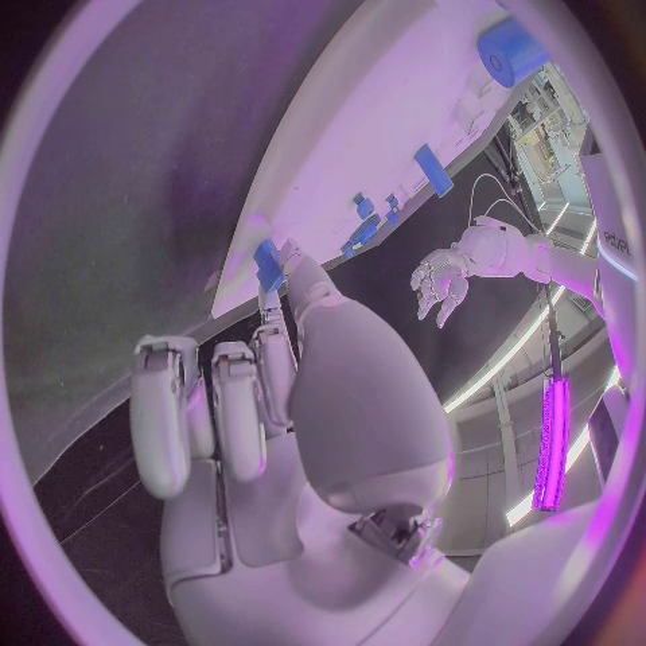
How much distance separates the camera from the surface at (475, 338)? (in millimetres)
Approximately 1006 mm.

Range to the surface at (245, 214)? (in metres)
0.083 m.

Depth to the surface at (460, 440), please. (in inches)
Estimated at 76.9 in.

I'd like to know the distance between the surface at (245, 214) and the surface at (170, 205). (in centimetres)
Estimated: 3.8 cm.

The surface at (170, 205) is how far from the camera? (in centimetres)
The surface at (170, 205) sits about 5.2 cm away.

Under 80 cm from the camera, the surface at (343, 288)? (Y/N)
N.

